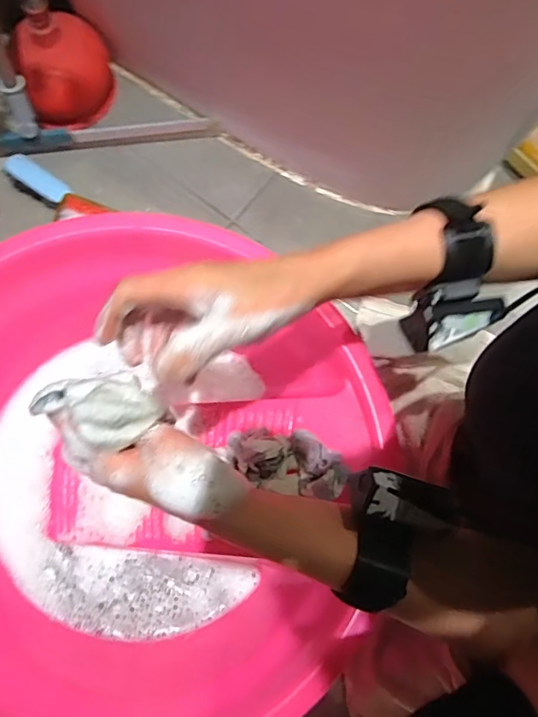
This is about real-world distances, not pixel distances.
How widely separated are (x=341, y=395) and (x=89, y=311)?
0.30 metres

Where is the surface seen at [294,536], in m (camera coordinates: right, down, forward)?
(0.013, 0.115, 0.314)

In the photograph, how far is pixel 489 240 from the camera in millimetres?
347

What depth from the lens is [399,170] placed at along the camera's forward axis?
704 millimetres

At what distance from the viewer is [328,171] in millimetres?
708

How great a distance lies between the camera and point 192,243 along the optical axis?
1.642 feet

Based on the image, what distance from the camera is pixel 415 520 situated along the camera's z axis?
319 mm

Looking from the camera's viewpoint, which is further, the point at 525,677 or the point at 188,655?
the point at 188,655

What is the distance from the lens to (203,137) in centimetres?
71.5

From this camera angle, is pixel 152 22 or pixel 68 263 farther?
pixel 152 22

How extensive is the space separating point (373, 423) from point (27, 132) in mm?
573

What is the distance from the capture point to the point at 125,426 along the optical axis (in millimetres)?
301

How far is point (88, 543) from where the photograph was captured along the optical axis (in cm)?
51.6

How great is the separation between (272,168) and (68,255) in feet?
1.11

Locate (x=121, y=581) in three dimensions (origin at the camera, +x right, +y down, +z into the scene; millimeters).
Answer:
(-170, 252, 527)

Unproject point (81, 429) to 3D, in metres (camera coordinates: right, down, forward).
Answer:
(-0.120, 0.045, 0.299)

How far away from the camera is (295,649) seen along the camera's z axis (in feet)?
1.46

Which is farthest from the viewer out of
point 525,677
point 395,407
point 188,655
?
point 395,407

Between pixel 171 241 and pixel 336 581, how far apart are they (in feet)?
1.14

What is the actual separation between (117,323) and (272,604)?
34.2 cm

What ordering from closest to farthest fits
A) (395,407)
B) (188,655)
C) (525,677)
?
(525,677), (188,655), (395,407)

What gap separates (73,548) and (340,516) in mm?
349
